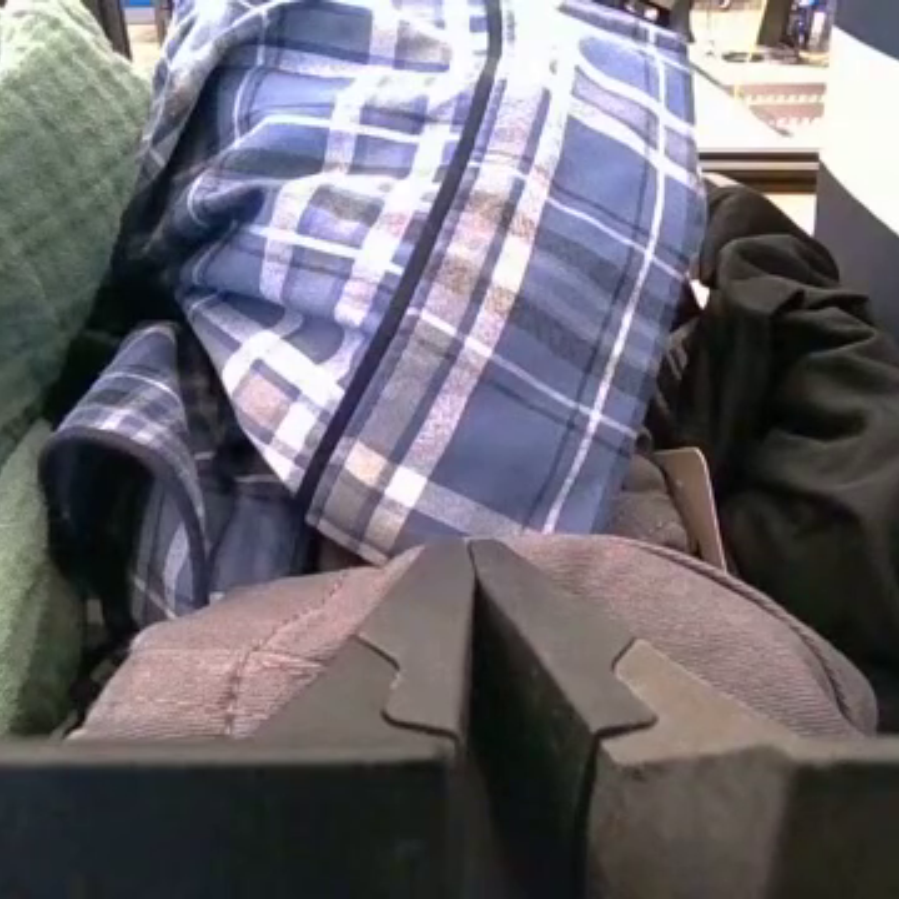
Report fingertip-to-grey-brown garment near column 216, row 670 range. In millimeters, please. about 35 mm
